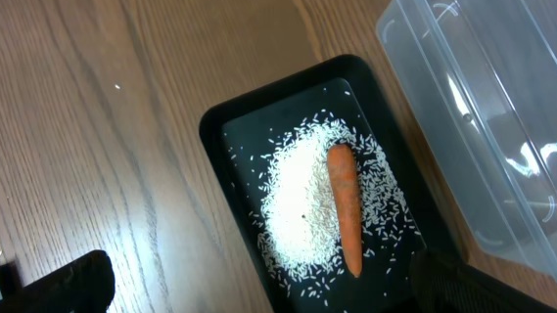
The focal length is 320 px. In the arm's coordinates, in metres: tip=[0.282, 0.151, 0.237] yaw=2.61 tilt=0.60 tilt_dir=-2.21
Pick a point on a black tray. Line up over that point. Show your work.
Black tray: pixel (261, 114)
Going straight down, the gripper lands at: (242, 218)
Offset right in the image ~ 0.019 m
Offset up in the image ~ 0.113 m
Image right, in the arm's axes = (cos(yaw), sin(yaw)) = (cos(2.61), sin(2.61)) = (-0.862, 0.507)
Image up, in the arm's axes = (-sin(yaw), cos(yaw)) = (-0.507, -0.862)
Move = offset right * image right + offset up * image up = 0.019 * (-0.862, 0.507) + 0.113 * (-0.507, -0.862) = (-0.074, -0.088) m
Target = tip + move = (0.282, 0.151) + (-0.074, -0.088) = (0.208, 0.063) m
Distance to move = sqrt((-0.074)**2 + (-0.088)**2) = 0.115 m
Lined up before the move (within 0.02 m)? 0.115 >= 0.02, so no
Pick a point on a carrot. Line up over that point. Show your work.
Carrot: pixel (342, 164)
Going straight down, the gripper lands at: (242, 218)
Offset right in the image ~ 0.100 m
Offset up in the image ~ 0.055 m
Image right, in the arm's axes = (cos(yaw), sin(yaw)) = (cos(2.61), sin(2.61)) = (-0.862, 0.507)
Image up, in the arm's axes = (-sin(yaw), cos(yaw)) = (-0.507, -0.862)
Move = offset right * image right + offset up * image up = 0.100 * (-0.862, 0.507) + 0.055 * (-0.507, -0.862) = (-0.114, 0.003) m
Target = tip + move = (0.282, 0.151) + (-0.114, 0.003) = (0.168, 0.154) m
Distance to move = sqrt((-0.114)**2 + 0.003**2) = 0.114 m
Lined up before the move (within 0.02 m)? 0.114 >= 0.02, so no
